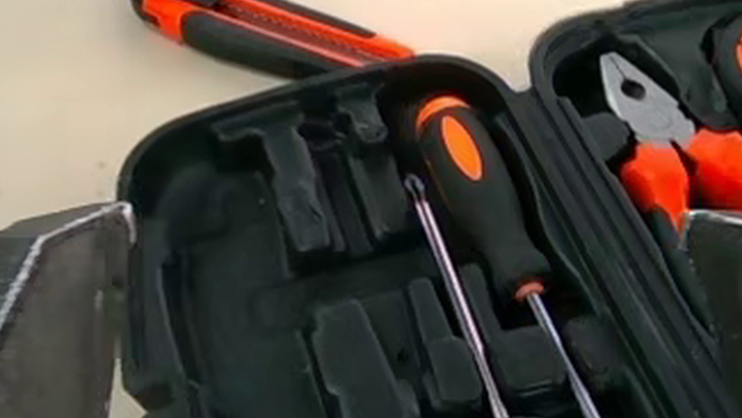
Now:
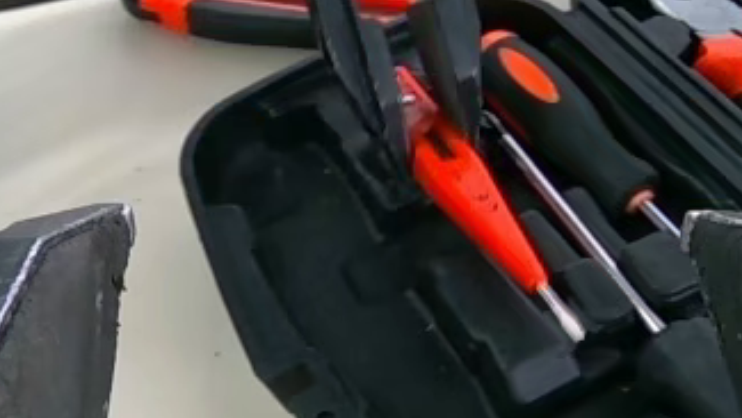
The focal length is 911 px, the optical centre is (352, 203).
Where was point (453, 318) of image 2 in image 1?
[318, 368]
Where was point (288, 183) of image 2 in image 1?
[223, 207]
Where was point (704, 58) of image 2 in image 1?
[631, 164]
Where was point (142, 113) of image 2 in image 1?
[120, 111]
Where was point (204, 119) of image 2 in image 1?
[159, 131]
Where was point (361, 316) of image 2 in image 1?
[250, 346]
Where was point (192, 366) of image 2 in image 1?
hidden
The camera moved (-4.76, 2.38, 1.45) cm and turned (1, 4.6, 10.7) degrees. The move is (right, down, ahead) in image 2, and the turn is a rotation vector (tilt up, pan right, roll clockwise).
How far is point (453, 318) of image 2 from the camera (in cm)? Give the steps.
In image 1: (318, 368)
Lens distortion: small
Corrected for the turn = (318, 368) rotated by (-1, -4.6, -10.7) degrees = (278, 396)
Parallax in x = 278 - 453 = -175 px
Pixels from centre = 278 - 352 = -74 px
Depth = (focal length × move right - pixels from centre × move ahead) / parallax = (911 × (-4.76) - (-74) × 1.45) / (-175) = (-4336.36 - (-107.3)) / (-175) = -4229.06 / (-175) = 24.2 cm
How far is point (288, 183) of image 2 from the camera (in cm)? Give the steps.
In image 1: (223, 207)
Lens distortion: small
Corrected for the turn = (223, 207) rotated by (-1, -4.6, -10.7) degrees = (152, 254)
Parallax in x = 152 - 288 = -136 px
Pixels from centre = 152 - 352 = -200 px
Depth = (focal length × move right - pixels from centre × move ahead) / parallax = (911 × (-4.76) - (-200) × 1.45) / (-136) = (-4336.36 - (-290)) / (-136) = -4046.36 / (-136) = 29.8 cm
